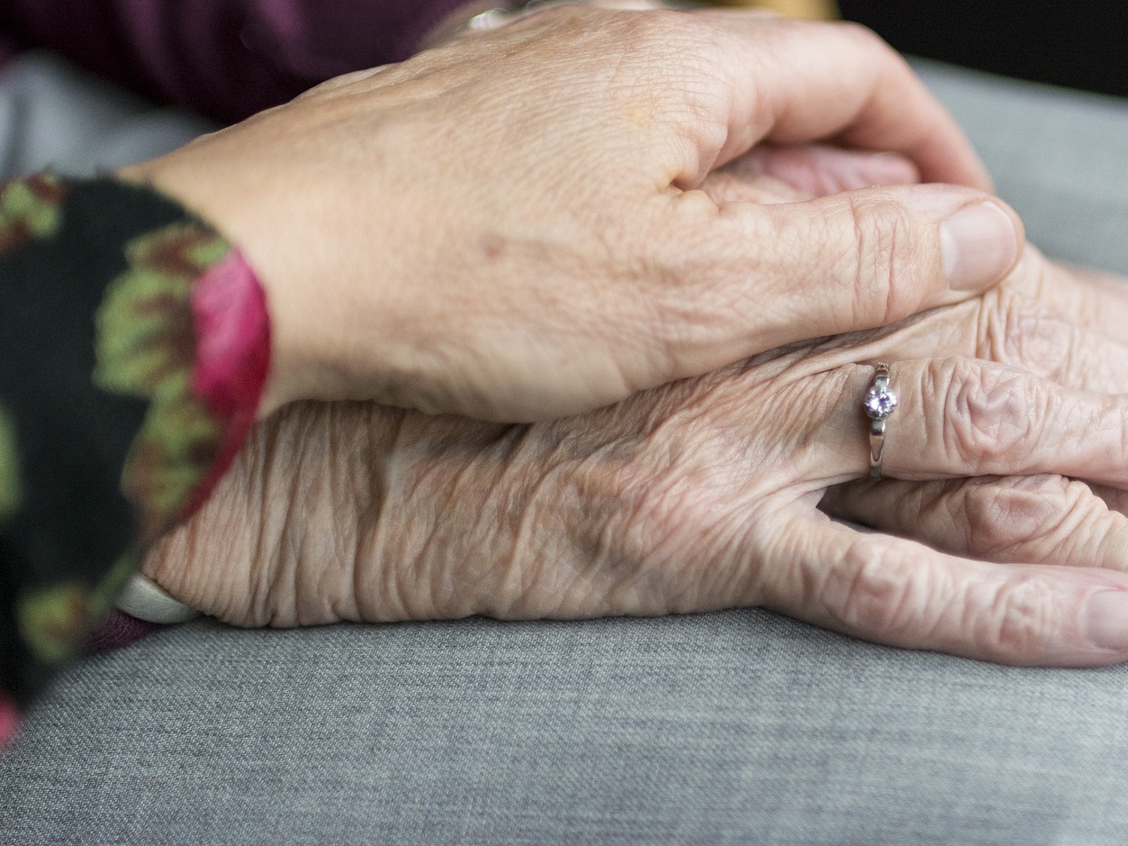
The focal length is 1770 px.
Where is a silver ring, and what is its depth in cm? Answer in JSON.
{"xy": [879, 414], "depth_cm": 27.5}
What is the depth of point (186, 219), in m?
0.23
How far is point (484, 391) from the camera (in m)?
0.26
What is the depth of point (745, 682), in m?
0.26
